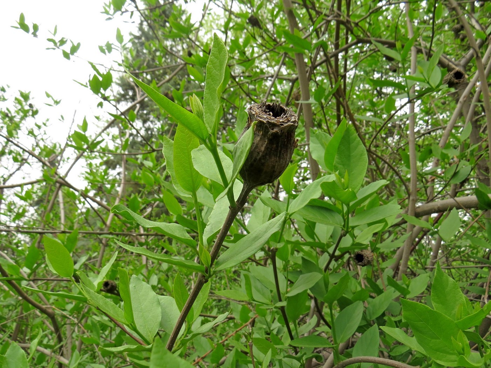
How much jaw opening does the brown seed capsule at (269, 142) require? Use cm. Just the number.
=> 2.1
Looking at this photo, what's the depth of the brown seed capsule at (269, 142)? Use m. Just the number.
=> 0.170
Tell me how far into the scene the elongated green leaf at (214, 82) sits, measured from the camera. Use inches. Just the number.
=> 6.5
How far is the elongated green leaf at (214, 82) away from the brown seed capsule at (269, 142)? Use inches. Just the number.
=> 1.2
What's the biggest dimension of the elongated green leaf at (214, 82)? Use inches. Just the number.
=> 1.5
